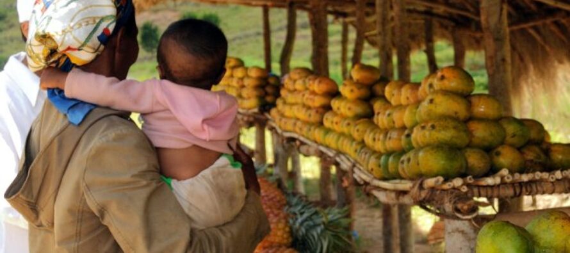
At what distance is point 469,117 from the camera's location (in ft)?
10.9

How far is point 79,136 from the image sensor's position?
1.77 m

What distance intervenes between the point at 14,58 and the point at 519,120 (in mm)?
2251

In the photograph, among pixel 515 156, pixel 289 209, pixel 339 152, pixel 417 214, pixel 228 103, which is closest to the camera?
pixel 228 103

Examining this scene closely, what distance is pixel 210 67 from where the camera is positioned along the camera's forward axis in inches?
78.0

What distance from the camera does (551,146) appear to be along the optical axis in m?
3.32

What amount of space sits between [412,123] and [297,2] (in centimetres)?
408

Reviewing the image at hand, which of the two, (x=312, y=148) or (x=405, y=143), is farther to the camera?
(x=312, y=148)

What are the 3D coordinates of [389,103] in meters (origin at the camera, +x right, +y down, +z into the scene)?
(0.63, -0.14, 4.33)

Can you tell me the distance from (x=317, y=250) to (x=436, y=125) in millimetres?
2354

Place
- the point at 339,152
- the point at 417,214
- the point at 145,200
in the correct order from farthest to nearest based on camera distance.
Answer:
the point at 417,214, the point at 339,152, the point at 145,200

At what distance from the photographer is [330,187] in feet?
23.4

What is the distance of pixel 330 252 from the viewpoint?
17.9ft

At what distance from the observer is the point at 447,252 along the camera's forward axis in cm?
304

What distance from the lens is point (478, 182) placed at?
2.91 meters

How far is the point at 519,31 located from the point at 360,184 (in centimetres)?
397

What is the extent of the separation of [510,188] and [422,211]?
627cm

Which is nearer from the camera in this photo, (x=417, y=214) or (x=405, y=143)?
(x=405, y=143)

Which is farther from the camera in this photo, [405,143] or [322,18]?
[322,18]

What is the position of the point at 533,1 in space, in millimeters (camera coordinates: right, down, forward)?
(2128, -1068, 6078)

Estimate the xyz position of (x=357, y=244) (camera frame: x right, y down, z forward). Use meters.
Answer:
(0.72, 1.17, 7.08)

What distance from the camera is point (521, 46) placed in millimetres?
7422

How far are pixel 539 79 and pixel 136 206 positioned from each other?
6517 millimetres
